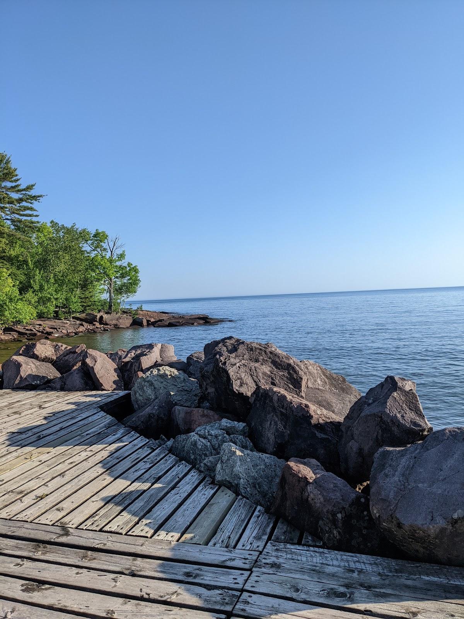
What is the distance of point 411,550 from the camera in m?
2.97

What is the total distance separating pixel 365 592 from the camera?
265cm

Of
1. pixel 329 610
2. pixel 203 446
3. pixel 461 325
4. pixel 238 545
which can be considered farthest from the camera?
pixel 461 325

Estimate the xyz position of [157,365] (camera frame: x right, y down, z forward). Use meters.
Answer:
(-1.97, 1.47, 9.90)

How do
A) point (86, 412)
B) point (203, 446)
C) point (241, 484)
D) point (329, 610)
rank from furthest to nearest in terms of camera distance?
point (86, 412) > point (203, 446) > point (241, 484) > point (329, 610)

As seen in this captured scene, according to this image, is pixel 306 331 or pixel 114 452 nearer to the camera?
pixel 114 452

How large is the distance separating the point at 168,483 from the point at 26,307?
38.4 meters

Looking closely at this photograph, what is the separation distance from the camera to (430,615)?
243 centimetres

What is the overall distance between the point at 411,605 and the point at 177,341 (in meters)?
32.2

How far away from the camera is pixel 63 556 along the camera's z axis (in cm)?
314

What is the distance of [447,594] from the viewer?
261 cm

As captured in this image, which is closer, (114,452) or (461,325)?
(114,452)

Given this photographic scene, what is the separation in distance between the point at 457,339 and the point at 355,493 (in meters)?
25.5

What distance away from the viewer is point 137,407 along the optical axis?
7.58 m

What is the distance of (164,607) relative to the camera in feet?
8.39

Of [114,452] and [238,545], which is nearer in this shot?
[238,545]

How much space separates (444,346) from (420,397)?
38.7 ft

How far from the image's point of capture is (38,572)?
2967 mm

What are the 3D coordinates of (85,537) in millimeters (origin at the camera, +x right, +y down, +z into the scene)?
(-1313, 2048, 3379)

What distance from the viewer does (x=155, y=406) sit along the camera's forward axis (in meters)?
6.47

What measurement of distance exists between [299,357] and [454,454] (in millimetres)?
18101

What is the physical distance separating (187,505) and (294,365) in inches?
156

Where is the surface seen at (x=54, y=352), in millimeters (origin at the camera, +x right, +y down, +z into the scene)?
(-5443, 1309, 11539)
